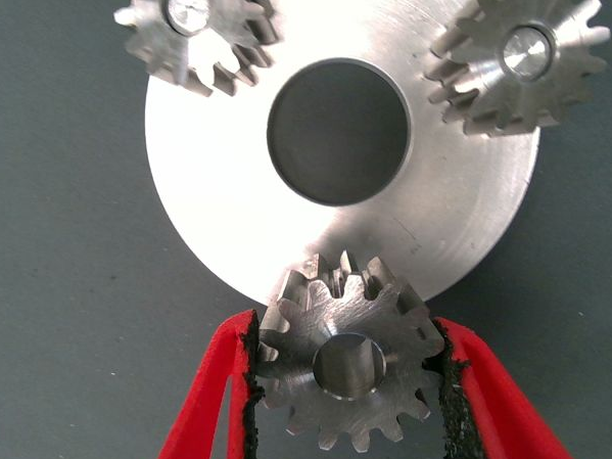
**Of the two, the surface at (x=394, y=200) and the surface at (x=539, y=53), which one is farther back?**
the surface at (x=394, y=200)

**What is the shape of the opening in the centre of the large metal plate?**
It is circular.

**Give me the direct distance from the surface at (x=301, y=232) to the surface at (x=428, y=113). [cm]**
around 6.0 cm

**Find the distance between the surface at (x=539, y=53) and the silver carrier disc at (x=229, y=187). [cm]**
around 10.3 cm

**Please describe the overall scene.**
A gripper with red fingers and dark inner pads holds a metal gear at the bottom of the view. Beyond it, a round silver plate with a central hole lies on a dark grey surface. Two further gears are mounted on the plate, one at the upper left and one at the upper right.

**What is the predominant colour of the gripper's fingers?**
They are predominantly red.

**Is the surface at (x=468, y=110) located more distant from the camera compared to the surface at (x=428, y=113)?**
no

